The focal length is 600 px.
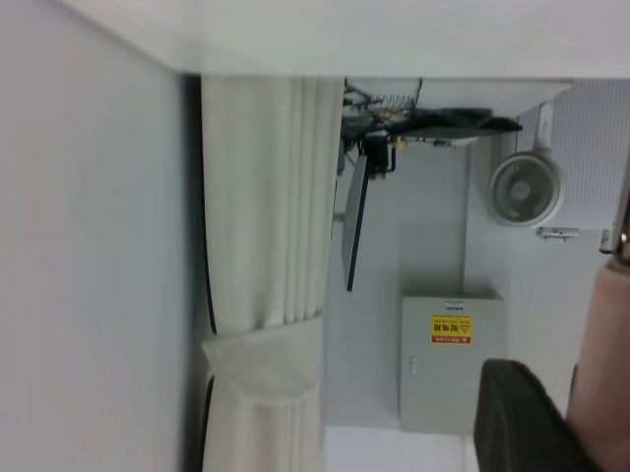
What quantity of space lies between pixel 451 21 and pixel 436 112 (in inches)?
45.81

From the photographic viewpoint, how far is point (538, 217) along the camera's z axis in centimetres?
242.0

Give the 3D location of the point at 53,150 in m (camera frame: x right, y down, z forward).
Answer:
(-0.193, -0.068, 0.456)

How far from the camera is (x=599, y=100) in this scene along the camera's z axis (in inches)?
92.32

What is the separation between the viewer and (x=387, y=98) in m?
1.358

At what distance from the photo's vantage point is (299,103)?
74.2 centimetres

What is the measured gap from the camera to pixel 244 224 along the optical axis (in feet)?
2.403

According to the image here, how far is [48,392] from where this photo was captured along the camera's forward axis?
1.552 ft

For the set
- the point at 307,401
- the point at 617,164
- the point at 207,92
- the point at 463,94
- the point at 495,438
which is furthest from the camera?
the point at 617,164

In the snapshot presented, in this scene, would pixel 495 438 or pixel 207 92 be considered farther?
pixel 207 92

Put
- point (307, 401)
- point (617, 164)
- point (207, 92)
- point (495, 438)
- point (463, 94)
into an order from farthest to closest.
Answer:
point (617, 164), point (463, 94), point (307, 401), point (207, 92), point (495, 438)

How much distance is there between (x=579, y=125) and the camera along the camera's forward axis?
7.758ft

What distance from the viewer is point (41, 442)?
1.537ft

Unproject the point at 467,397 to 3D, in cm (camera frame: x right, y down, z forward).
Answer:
(76.4, 76.3, 292.6)

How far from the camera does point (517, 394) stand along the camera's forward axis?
0.107 m

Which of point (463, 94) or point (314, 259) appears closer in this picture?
point (314, 259)

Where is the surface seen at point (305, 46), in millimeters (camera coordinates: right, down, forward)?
(-4, -178, 549)

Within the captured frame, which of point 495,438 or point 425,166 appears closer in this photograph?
point 495,438

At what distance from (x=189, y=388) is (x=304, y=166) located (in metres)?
0.331

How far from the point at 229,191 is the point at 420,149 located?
2.291 meters

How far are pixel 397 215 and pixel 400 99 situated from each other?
159.4 cm

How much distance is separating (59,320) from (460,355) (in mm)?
2649

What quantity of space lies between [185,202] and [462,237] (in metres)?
2.332
